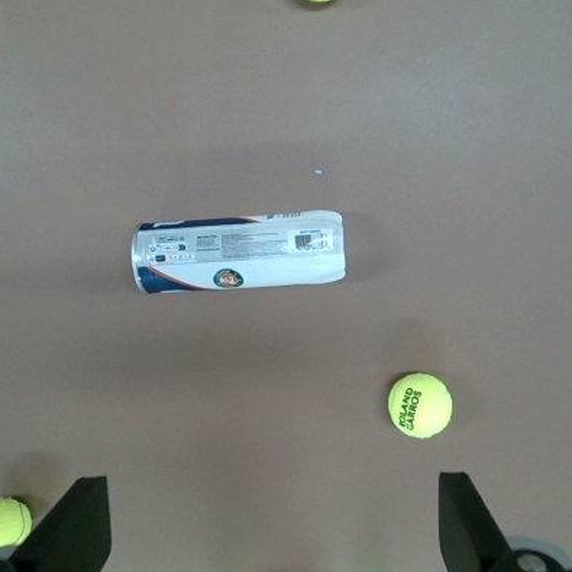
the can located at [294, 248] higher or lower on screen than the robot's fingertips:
higher
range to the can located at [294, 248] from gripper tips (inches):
15.5
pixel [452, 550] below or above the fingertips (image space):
below
